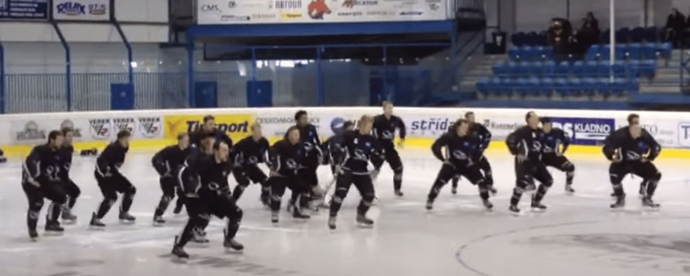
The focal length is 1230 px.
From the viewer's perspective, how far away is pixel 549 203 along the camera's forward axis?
63.0 ft

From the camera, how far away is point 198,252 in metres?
14.5

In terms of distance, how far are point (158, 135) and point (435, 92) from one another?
827cm

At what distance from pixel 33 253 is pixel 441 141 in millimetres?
6323

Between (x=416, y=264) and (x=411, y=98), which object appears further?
(x=411, y=98)

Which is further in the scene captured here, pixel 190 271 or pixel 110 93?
pixel 110 93

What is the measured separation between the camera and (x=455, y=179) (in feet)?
68.0

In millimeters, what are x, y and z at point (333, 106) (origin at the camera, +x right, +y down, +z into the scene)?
(-328, -910, 35406)

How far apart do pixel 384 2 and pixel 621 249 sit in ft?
78.5

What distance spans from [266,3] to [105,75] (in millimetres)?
6805

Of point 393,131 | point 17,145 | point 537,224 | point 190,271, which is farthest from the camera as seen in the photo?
point 17,145

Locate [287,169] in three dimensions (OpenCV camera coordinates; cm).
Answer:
(-79, 43, 1711)

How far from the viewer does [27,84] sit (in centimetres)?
3247

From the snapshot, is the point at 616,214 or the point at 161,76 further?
the point at 161,76

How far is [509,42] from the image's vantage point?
3859 cm

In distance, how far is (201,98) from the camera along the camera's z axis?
35.5 meters

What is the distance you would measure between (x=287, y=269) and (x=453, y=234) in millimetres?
3416

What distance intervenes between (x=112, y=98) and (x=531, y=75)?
11696mm

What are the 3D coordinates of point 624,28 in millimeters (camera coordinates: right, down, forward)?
(7878, -3084, 34812)

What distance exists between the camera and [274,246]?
15.0 m

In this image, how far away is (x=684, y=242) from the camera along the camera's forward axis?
590 inches

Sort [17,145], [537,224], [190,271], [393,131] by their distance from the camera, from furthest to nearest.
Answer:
1. [17,145]
2. [393,131]
3. [537,224]
4. [190,271]

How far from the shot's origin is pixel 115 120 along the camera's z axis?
102 ft
